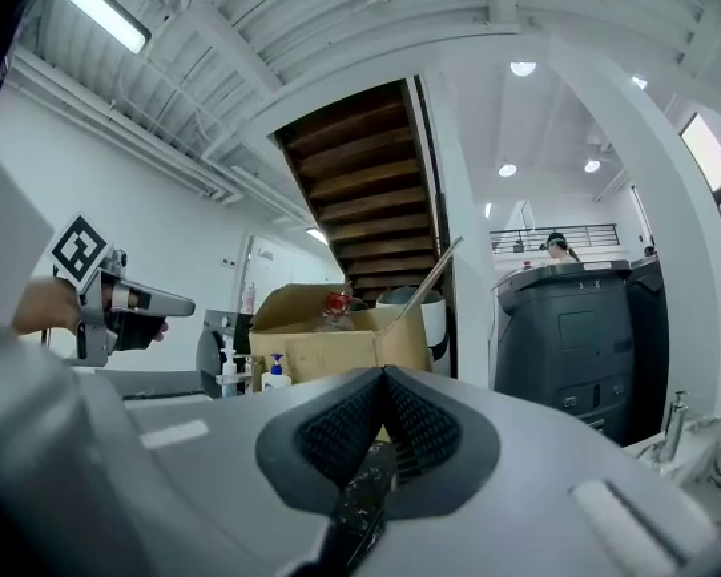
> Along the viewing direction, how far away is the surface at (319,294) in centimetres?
Maybe 89.0 centimeters.
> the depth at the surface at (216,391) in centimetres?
67.1 centimeters or so.
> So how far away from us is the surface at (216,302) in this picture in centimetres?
The camera is 233.5 centimeters from the surface at (216,302).
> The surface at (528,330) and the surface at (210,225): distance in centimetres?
About 316.4 centimeters.
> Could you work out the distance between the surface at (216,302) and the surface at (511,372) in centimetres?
Somewhere around 296.2 centimeters.
